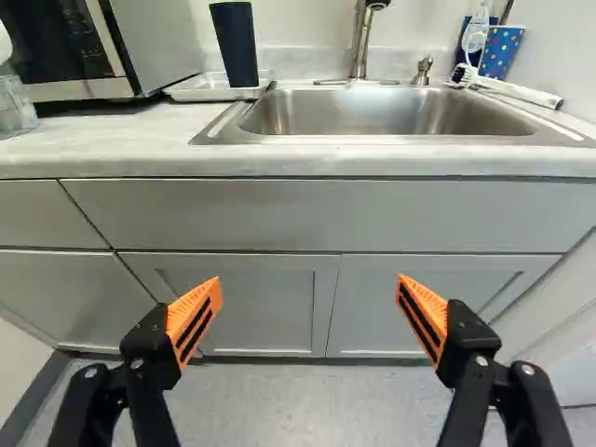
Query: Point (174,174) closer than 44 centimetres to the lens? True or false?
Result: true
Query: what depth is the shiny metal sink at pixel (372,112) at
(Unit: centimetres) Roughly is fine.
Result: 67 centimetres
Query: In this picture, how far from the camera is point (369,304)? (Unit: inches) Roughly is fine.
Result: 23 inches
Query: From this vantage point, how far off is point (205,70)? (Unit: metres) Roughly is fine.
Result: 0.71 metres
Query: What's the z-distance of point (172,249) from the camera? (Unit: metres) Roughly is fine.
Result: 0.45 metres
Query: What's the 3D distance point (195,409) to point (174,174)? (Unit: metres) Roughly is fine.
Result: 0.77 metres
